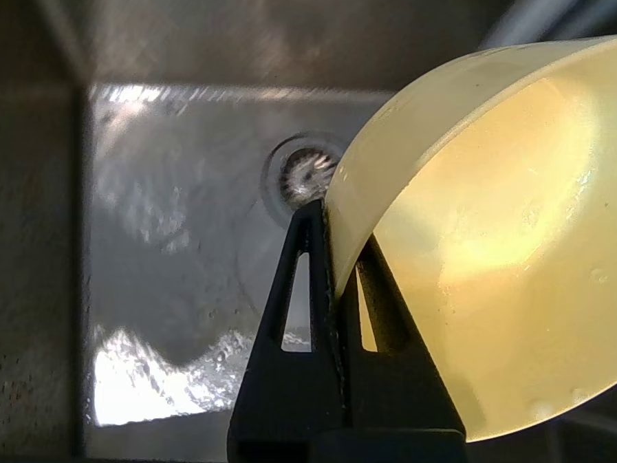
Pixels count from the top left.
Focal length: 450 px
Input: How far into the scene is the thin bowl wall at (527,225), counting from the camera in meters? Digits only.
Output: 0.179
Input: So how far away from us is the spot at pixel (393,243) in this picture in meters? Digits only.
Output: 0.174
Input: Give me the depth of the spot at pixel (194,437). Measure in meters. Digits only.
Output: 0.382
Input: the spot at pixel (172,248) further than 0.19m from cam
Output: Yep
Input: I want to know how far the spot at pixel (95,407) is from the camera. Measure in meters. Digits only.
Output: 0.366
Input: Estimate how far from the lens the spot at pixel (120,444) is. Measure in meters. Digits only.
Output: 0.364
